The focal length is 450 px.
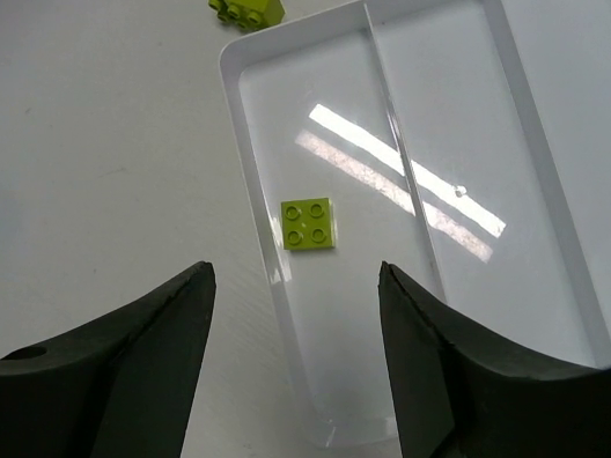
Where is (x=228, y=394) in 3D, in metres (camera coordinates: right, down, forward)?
(-0.053, 0.115, 0.316)

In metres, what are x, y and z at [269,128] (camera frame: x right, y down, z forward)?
(-0.026, -0.072, 0.324)

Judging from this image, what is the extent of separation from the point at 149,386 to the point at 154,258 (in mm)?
254

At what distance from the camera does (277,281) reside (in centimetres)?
30.6

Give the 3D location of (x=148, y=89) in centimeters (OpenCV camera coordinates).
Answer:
(-12.0, -10.7, 34.8)

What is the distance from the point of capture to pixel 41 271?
1.155 feet

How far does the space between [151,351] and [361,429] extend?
0.239m

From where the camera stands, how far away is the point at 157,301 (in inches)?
4.25

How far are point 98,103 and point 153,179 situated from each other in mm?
79

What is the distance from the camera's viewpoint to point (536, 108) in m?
0.263

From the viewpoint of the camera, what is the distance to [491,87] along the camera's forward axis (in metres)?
0.297

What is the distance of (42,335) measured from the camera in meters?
0.347

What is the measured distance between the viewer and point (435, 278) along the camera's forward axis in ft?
0.961

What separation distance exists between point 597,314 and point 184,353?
25.0 cm

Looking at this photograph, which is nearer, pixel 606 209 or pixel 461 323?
pixel 461 323

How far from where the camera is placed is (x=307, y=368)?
306mm

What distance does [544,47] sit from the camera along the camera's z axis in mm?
292

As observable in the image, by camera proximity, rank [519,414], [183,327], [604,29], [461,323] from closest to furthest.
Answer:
[519,414] → [461,323] → [183,327] → [604,29]

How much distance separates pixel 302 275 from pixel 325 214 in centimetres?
4.8

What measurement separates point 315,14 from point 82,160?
20.9cm

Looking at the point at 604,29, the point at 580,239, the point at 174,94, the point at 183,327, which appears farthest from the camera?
the point at 174,94

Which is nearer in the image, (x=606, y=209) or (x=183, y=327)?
(x=183, y=327)

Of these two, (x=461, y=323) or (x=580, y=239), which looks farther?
(x=580, y=239)
